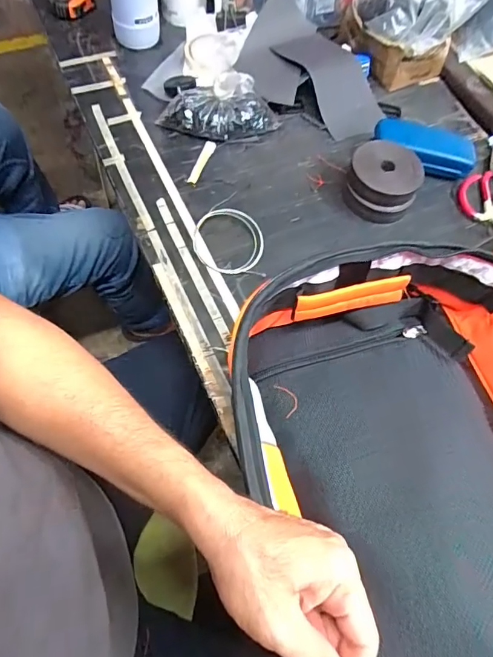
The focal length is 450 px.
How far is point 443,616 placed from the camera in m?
0.445

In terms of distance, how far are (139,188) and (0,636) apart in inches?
20.73

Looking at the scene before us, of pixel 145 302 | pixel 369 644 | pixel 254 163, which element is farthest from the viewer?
pixel 145 302

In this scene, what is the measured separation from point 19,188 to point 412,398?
1.039 m

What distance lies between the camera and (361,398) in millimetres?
507

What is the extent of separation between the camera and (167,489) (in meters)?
0.302

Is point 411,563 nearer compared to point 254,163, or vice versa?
point 411,563

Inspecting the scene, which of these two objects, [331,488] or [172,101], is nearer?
[331,488]

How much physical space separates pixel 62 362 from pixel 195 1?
0.728 meters

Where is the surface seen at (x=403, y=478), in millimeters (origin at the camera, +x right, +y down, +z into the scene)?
(168, 162, 491)

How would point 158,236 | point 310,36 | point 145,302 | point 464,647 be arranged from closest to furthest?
point 464,647 → point 158,236 → point 310,36 → point 145,302

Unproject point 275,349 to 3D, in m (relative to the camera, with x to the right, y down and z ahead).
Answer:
(0.032, 0.023, 0.505)

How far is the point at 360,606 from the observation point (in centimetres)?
28.2

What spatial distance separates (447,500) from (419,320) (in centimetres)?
19.7

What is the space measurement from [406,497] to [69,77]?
0.766 meters

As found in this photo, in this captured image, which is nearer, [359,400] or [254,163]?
[359,400]

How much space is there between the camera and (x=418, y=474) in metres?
0.492

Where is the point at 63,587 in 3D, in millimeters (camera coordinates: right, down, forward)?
(-124, 175, 297)

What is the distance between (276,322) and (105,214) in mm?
544

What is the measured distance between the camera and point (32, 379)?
330 mm

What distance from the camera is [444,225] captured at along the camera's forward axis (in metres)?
0.665

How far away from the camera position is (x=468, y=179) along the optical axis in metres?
0.694

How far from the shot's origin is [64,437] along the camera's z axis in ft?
1.095
